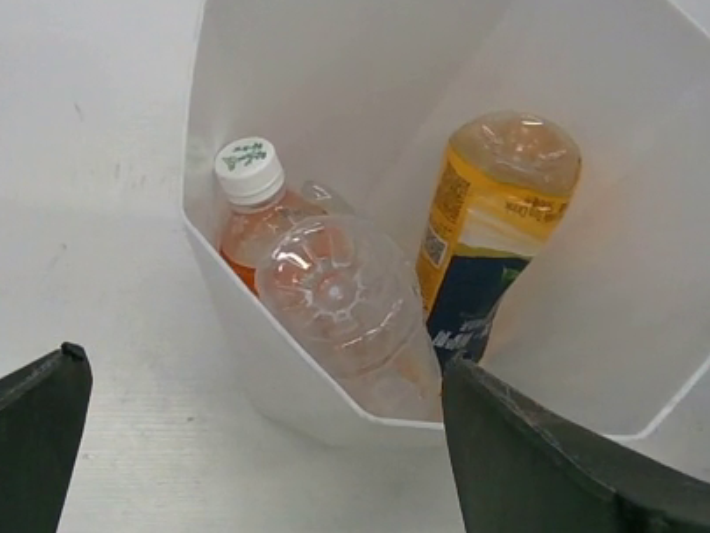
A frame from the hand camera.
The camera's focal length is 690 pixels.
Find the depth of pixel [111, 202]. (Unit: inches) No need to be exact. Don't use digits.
Twenty inches
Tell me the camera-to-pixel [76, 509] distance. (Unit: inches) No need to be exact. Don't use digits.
Seventeen inches
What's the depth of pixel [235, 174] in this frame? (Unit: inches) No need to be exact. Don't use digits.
Eleven inches
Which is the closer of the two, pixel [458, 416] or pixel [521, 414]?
Pixel [521, 414]
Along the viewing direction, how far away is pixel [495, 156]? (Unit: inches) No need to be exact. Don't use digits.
Thirteen inches
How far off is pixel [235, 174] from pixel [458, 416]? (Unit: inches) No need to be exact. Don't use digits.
Seven inches
